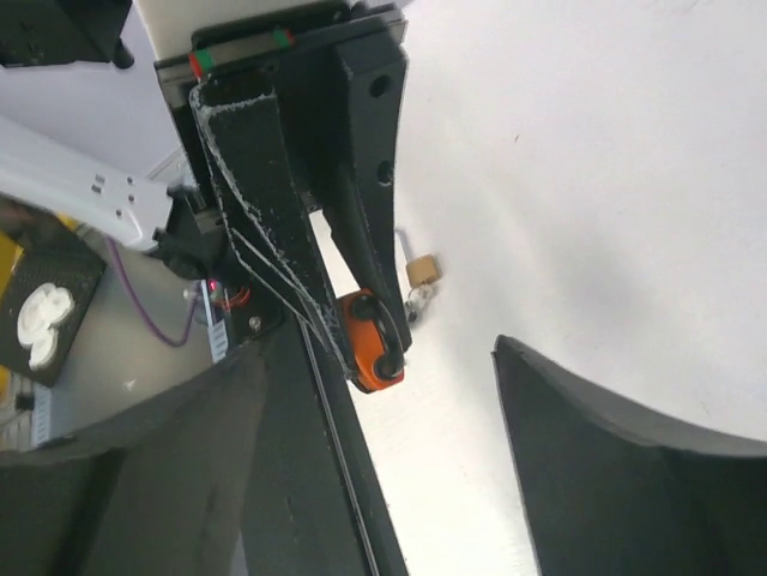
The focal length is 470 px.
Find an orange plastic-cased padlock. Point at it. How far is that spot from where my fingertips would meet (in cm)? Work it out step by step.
Where the fingertips would meet: pixel (380, 349), depth: about 14.9 cm
Orange plastic-cased padlock: pixel (372, 329), depth: about 18.8 cm
Forward = object depth - fingertip depth = 18.8 - 14.9 = 3.9 cm
Right of the fingertips: about -0.4 cm
Down from the fingertips: about -0.3 cm
Total distance = sqrt(forward^2 + right^2 + down^2) = sqrt(3.9^2 + (-0.4)^2 + (-0.3)^2) = 3.9 cm
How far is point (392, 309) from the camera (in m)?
0.188
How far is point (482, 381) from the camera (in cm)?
41.5
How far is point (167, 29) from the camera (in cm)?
12.3
